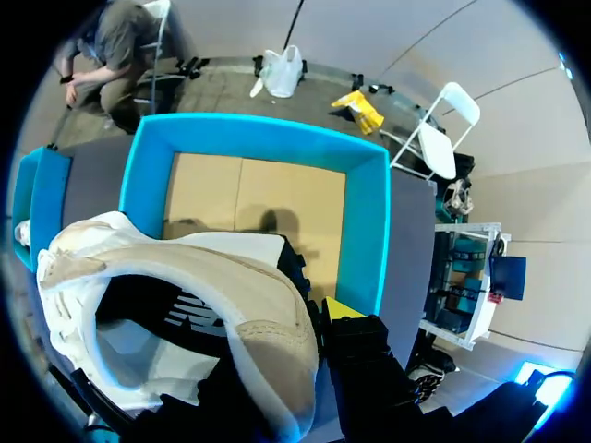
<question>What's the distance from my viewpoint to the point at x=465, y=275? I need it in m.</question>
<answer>0.977 m.</answer>
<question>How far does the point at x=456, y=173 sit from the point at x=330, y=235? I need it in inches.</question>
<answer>58.0 in.</answer>
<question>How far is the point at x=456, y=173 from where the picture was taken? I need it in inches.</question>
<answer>46.8 in.</answer>
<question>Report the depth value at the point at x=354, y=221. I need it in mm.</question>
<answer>351 mm.</answer>
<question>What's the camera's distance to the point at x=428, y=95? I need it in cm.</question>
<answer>127.5 cm.</answer>
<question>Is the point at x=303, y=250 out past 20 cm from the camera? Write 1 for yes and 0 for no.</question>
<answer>1</answer>
